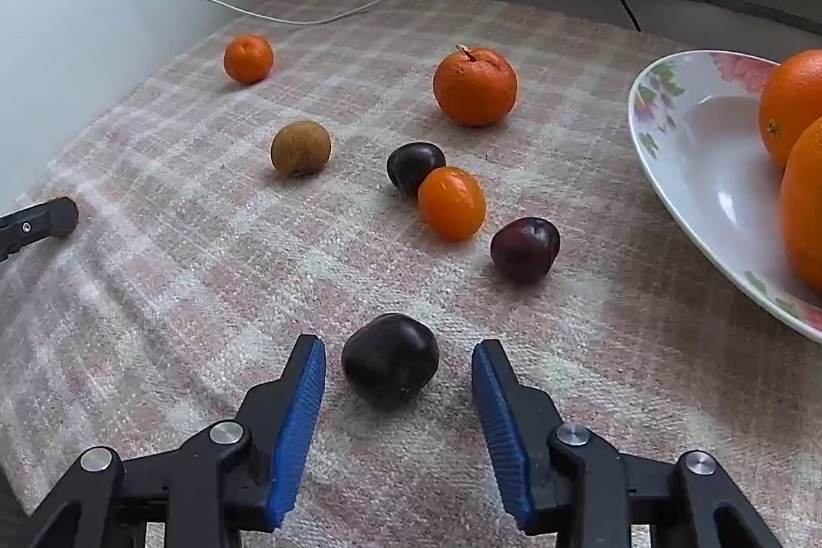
**Question:** How far should the jaws open to grab the dark plum-like fruit near (525, 248)? Measure in cm.
**Answer:** It measures about 2.3 cm.

**Question:** Depth estimate for the dark plum-like fruit near (525, 248), please. Measure in cm.
**Answer:** Somewhere near 14.0 cm.

**Question:** Camera-to-dark plum near (412, 160) range? Measure in cm.
**Answer:** Approximately 17.7 cm.

**Question:** the depth at the flowered plate? Measure in cm.
**Answer:** Maybe 16.9 cm.

